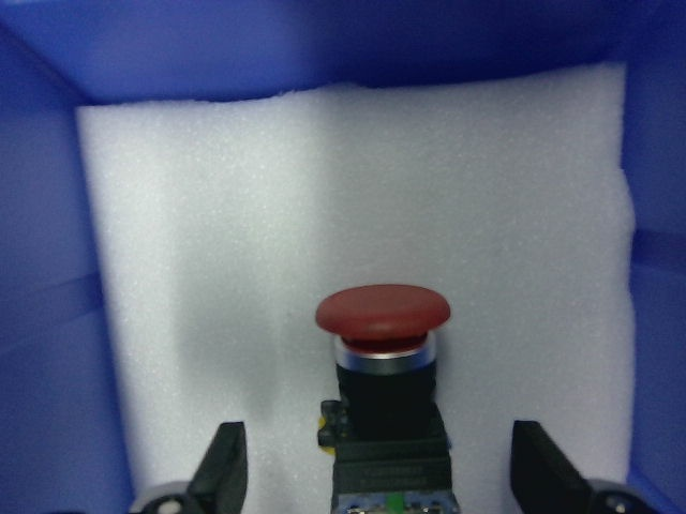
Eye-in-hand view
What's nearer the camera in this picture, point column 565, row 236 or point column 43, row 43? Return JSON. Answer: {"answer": "point column 43, row 43"}
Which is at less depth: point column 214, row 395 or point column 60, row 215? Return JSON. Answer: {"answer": "point column 60, row 215"}
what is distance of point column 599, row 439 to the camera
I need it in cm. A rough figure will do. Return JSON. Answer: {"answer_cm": 17}
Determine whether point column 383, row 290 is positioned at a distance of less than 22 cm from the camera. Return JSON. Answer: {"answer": true}
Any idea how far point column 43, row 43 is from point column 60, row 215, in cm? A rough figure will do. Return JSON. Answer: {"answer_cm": 5}
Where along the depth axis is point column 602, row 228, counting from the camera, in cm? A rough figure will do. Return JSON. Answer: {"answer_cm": 16}
